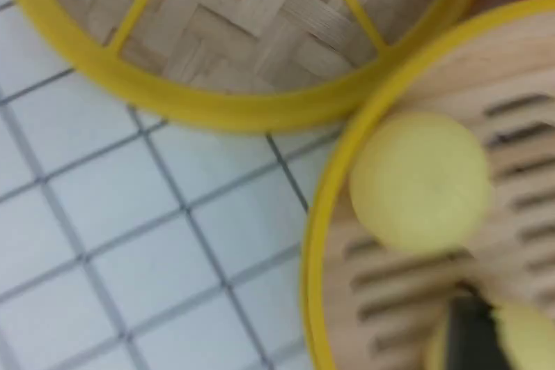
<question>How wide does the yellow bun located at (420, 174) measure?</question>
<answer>0.055 m</answer>
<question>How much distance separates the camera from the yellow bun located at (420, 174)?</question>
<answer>0.237 m</answer>
